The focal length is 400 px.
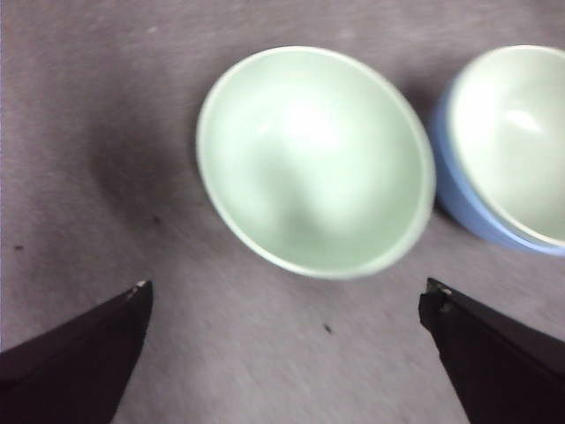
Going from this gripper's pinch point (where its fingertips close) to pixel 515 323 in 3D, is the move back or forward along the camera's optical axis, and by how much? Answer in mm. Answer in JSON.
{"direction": "back", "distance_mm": 33}

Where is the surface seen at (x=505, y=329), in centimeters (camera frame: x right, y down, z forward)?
(5.1, 2.8, 9.6)

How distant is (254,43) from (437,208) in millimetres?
186

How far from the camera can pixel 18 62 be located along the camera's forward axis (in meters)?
0.255

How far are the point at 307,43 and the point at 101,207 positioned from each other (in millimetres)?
197

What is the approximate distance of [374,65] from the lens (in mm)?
328

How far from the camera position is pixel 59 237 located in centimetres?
23.2

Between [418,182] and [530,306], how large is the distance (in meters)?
0.145

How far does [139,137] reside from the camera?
0.856ft

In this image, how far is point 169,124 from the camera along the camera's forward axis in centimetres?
26.9

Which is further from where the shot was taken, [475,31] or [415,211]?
[475,31]

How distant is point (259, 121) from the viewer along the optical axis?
0.263 metres

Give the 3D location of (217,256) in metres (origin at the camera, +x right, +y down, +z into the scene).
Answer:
(-0.045, 0.028, 0.252)

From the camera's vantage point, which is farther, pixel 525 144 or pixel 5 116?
pixel 525 144

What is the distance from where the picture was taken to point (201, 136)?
209mm

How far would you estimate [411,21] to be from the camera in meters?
0.353

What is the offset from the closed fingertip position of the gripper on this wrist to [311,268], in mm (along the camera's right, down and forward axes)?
(11, 2, 73)

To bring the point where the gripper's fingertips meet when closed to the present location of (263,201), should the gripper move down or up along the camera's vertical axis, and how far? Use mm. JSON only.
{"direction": "up", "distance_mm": 34}

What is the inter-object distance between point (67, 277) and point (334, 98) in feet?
0.641

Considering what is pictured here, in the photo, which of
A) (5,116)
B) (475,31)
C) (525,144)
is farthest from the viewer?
(475,31)

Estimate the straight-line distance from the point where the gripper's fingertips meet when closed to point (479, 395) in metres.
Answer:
0.060

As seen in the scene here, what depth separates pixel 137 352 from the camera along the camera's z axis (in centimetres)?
11.9

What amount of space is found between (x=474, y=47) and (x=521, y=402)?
35.6 centimetres

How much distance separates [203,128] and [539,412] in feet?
0.595

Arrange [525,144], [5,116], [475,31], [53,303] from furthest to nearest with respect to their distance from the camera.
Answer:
[475,31] → [525,144] → [5,116] → [53,303]

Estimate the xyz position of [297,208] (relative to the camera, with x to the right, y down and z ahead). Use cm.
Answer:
(0.5, -0.2, 26.8)

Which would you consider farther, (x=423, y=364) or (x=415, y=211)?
(x=423, y=364)
